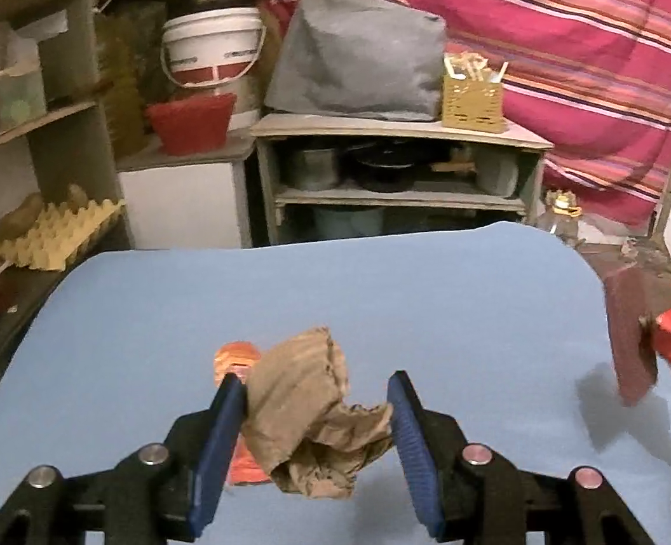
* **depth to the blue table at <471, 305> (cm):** 40.2
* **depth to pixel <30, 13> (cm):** 55.0
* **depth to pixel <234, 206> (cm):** 90.4
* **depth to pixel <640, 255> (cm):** 141.6
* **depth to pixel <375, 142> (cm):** 105.4
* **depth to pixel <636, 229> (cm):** 144.1
